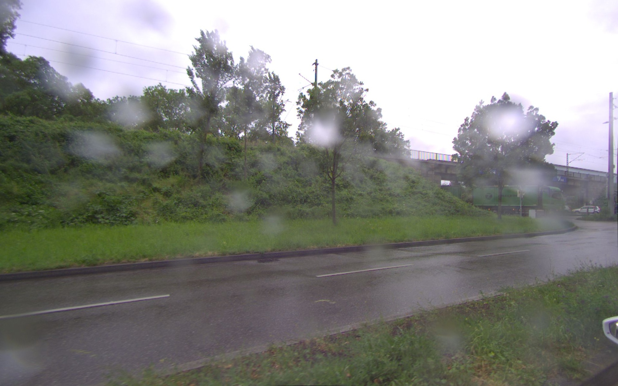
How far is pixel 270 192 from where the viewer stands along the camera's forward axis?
18506mm

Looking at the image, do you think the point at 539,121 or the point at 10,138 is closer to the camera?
the point at 10,138

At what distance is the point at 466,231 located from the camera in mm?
15143

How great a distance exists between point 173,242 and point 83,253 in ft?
6.92

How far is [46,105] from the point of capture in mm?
41360

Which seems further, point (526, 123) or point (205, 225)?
point (526, 123)

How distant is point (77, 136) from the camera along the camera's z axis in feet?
59.4

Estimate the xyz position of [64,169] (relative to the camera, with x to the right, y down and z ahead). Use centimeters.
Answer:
(-1257, -126, 1615)

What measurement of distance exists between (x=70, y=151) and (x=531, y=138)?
28.2 metres

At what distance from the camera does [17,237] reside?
367 inches

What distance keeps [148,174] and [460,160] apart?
21998 millimetres

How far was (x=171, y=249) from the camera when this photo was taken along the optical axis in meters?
8.63

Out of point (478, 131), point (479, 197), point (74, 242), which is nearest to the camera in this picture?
point (74, 242)

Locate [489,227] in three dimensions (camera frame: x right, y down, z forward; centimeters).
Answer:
(914, 161, 1627)

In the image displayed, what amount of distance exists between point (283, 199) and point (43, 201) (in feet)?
37.2

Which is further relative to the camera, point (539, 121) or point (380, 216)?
point (539, 121)

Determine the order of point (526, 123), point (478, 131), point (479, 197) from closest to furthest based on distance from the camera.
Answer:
point (526, 123) → point (478, 131) → point (479, 197)

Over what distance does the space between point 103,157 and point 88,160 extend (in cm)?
66

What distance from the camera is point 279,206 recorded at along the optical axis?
18.7 meters

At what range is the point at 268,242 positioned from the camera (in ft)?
34.6

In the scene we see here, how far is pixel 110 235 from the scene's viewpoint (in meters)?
9.93

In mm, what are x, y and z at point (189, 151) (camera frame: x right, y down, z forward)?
(-8017, -2801, 20813)

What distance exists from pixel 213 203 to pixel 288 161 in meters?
8.96
